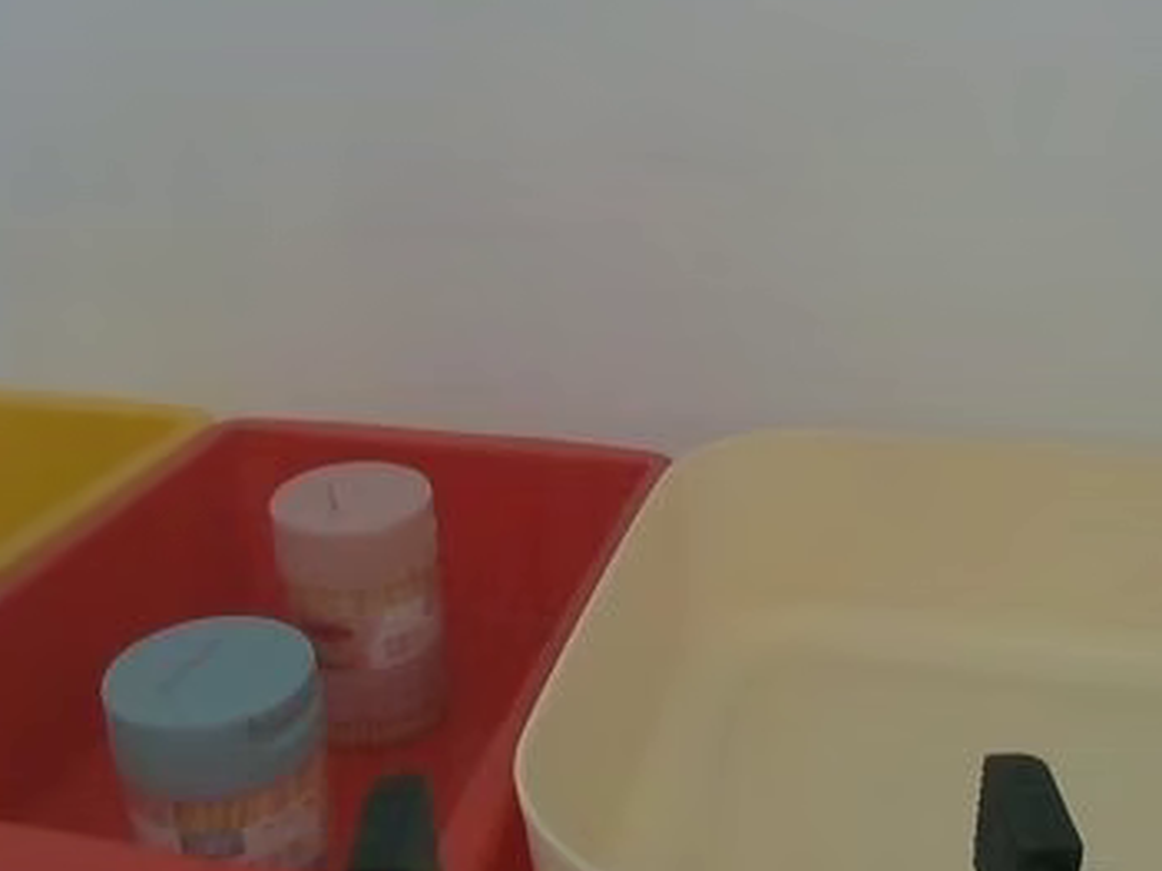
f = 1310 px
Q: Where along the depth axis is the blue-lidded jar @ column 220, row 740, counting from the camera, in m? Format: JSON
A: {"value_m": 0.30}
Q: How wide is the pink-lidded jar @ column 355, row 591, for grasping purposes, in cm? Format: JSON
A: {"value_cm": 4}
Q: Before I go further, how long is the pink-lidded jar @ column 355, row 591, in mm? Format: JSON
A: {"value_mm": 89}
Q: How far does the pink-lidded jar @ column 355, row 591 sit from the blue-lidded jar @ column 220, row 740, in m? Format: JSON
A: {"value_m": 0.09}
